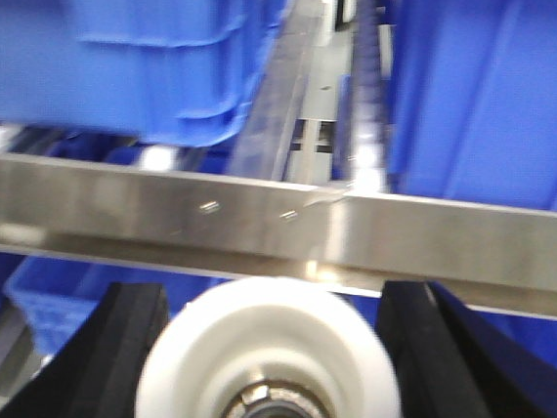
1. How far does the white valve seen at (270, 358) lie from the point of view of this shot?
About 10.1cm
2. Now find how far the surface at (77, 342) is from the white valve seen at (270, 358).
About 3.7cm
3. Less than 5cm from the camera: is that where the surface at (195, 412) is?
No
